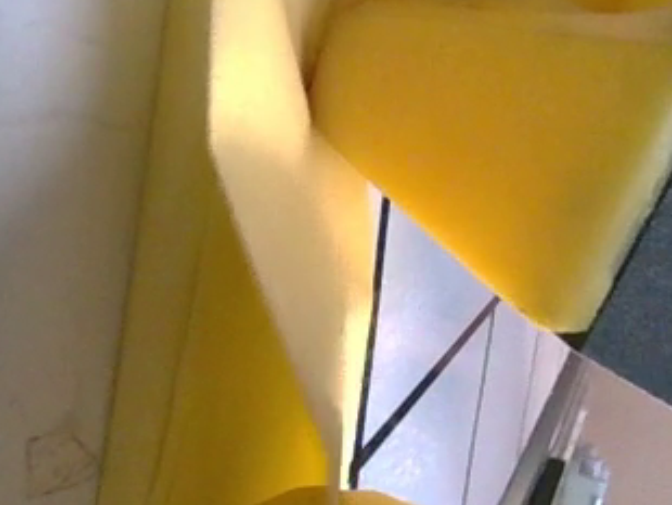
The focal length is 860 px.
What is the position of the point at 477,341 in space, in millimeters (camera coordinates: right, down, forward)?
(37, 23, 225)

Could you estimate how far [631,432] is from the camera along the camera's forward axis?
0.694m

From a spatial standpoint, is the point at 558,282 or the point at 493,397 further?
the point at 493,397

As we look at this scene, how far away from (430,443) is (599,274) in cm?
11.6

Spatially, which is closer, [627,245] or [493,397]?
[627,245]

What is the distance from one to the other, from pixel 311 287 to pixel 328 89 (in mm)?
22

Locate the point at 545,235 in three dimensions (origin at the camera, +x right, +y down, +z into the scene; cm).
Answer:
(2.1, -0.2, 8.6)

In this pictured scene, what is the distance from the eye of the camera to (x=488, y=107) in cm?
8.5

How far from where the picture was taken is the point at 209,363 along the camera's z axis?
0.271ft

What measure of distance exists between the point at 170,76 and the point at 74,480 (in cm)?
3.4

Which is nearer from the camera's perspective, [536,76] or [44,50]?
[44,50]

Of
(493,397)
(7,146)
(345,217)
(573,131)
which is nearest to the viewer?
(7,146)

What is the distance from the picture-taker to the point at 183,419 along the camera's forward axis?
0.082 m

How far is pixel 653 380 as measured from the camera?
0.097 metres

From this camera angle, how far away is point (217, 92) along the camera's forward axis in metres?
0.071

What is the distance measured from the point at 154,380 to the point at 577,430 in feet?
1.987

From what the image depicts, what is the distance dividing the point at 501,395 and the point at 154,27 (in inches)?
9.02

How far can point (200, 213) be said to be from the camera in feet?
0.253

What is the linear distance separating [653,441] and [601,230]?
0.664 metres

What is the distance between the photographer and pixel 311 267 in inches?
3.55

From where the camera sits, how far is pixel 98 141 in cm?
6.5

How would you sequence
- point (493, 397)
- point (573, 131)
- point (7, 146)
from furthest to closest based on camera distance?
point (493, 397) > point (573, 131) > point (7, 146)

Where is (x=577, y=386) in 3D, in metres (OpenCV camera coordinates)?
(0.161, 0.089, 0.580)
